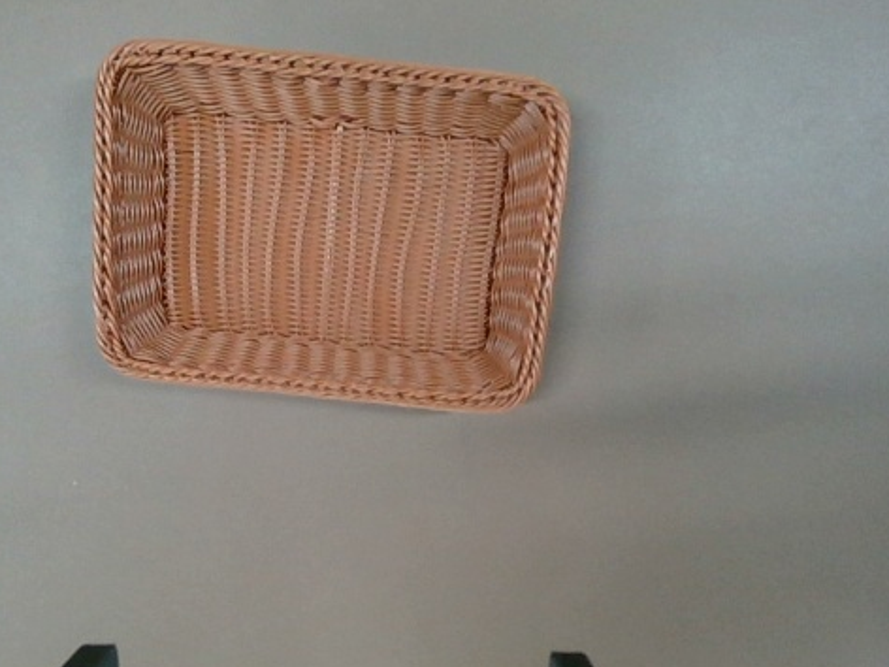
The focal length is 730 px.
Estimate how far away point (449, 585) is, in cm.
67.1
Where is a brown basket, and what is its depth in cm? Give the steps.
Location: (323, 227)
Opposite edges: (95, 203), (556, 249)
Size in the image = √((556 - 95)² + (249 - 203)²) = 463 px
Actual size ≈ 34.5 cm
Depth = focal length · actual size / size in the image = 730 · 34.5 / 463 = 54.4 cm
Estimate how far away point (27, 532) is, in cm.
66.4
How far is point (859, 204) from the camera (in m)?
0.594
